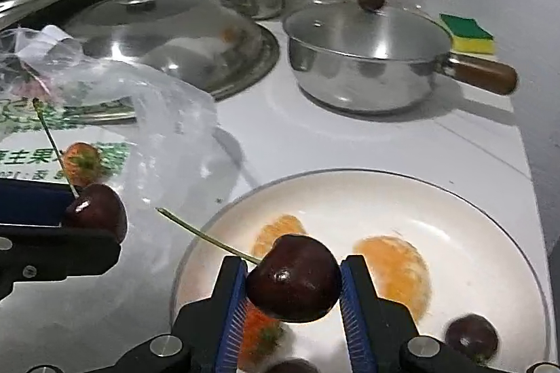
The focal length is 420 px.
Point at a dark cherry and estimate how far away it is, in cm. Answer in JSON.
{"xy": [296, 284], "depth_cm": 11.0}
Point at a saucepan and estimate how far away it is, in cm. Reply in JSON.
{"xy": [360, 61], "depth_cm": 33.3}
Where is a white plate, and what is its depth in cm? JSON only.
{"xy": [480, 272], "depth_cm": 21.7}
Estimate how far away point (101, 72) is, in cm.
31.2
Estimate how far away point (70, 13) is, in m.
0.506
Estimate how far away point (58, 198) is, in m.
0.151
